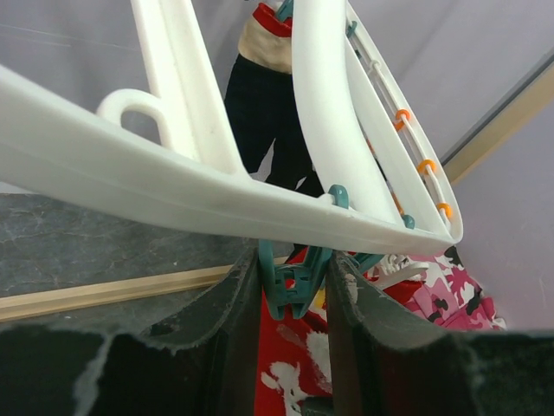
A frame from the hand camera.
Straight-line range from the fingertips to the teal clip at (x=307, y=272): 0.7 inches.
